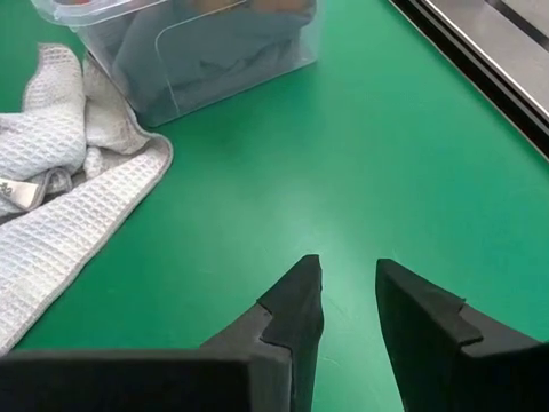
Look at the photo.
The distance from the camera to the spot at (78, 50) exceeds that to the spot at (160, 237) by 0.13 m.
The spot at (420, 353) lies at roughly 0.07 m from the camera.
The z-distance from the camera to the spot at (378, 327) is 0.30 m.
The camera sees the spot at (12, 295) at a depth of 0.32 m.
